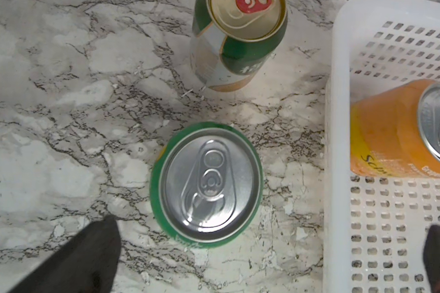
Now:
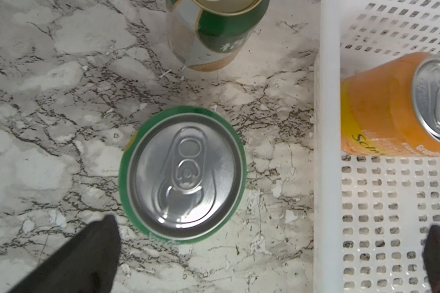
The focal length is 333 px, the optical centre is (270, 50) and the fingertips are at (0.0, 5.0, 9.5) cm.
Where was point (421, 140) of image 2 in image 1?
[427, 161]
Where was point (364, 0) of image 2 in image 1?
[373, 29]
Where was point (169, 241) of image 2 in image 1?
[192, 245]
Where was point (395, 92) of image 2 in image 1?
[401, 115]
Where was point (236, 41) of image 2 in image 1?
[254, 65]
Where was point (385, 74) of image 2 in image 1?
[391, 99]
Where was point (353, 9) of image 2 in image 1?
[363, 37]
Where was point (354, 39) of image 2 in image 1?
[363, 65]
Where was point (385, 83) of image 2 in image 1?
[392, 107]
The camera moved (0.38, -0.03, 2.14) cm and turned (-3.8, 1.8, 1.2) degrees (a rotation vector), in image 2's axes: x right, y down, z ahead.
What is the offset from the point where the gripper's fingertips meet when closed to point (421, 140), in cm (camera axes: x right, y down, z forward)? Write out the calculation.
In image 1: (427, 161)
Lens distortion: small
Without the rotation = (427, 161) rotated by (3.8, -1.8, -1.2) degrees = (414, 133)
Disparity in x = 414 - 421 = -7 px, too small to triangulate
Depth ≈ 19.8 cm
Right of the camera ≈ 9.0 cm
Down from the camera ≈ 5.0 cm
Offset = (right, down, depth) - fingertips = (9.0, 5.0, 19.8) - (0.0, 5.0, 9.5) = (9.0, 0.0, 10.3) cm
Between the fingers? no
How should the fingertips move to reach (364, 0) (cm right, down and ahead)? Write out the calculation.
In image 1: (373, 29)
Lens distortion: small
Without the rotation = (373, 29) rotated by (3.8, -1.8, -1.2) degrees = (362, 5)
Disparity in y = 5 - 0 = 5 px, too small to triangulate
Depth ≈ 24.9 cm
Right of the camera ≈ 7.0 cm
Down from the camera ≈ -3.5 cm
Offset = (right, down, depth) - fingertips = (7.0, -3.5, 24.9) - (0.0, 5.0, 9.5) = (7.0, -8.5, 15.4) cm
Between the fingers? no
